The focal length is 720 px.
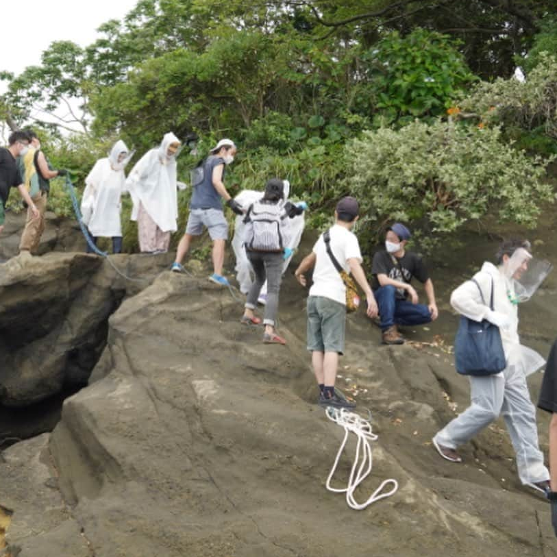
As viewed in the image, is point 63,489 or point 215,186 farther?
point 215,186

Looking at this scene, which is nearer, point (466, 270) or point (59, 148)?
point (466, 270)

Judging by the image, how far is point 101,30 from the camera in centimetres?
2201

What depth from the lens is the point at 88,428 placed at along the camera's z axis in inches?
229

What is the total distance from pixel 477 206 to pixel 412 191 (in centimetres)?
81

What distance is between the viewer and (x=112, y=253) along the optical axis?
437 inches

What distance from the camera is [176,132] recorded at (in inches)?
495

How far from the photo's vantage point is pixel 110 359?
23.7 feet

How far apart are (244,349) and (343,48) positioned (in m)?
7.43

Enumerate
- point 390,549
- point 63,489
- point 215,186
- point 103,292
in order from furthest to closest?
point 103,292
point 215,186
point 63,489
point 390,549

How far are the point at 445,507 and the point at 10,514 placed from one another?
11.1 ft

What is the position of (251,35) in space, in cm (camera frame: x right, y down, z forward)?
(-41, -373, 1104)

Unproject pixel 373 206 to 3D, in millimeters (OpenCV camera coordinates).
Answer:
(1229, -935, 9328)

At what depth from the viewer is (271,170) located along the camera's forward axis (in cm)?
1055

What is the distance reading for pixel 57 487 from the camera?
19.5 feet

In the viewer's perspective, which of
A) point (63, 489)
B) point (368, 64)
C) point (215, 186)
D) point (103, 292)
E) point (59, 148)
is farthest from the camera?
point (59, 148)

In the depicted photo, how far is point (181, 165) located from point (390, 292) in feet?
16.8

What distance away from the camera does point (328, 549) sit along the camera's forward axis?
452 cm

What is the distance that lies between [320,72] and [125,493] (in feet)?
28.6

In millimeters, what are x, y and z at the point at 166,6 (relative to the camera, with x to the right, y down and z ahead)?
(-2368, -5732, 15121)

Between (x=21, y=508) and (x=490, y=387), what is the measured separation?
3.81 meters

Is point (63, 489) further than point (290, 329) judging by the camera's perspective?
No

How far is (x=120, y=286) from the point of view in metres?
9.61
